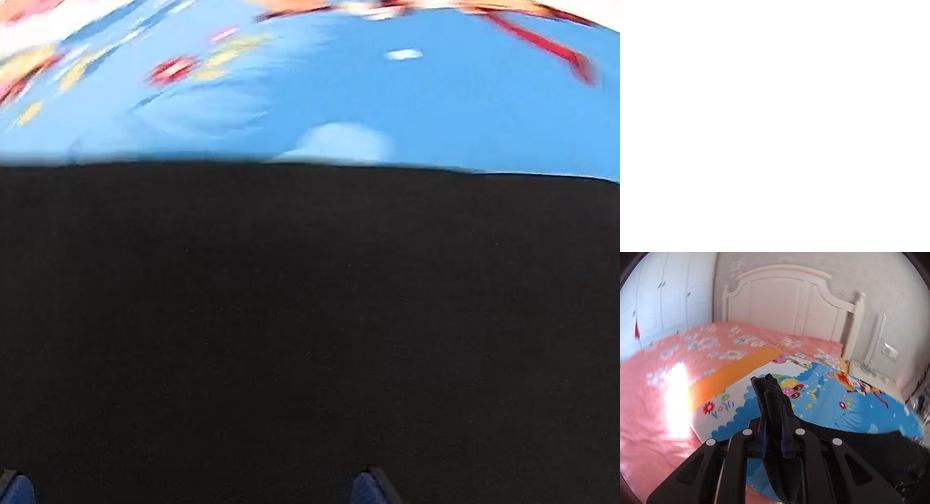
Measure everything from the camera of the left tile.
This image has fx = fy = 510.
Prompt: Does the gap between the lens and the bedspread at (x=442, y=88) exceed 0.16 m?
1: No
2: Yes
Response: 2

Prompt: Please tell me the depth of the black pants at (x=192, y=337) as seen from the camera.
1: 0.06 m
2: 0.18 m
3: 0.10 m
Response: 2

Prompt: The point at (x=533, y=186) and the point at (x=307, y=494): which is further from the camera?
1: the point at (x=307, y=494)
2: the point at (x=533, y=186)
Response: 2

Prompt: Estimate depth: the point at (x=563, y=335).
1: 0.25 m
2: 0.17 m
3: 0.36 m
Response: 2

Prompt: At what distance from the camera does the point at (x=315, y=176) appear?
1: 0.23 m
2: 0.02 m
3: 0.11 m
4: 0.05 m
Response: 1

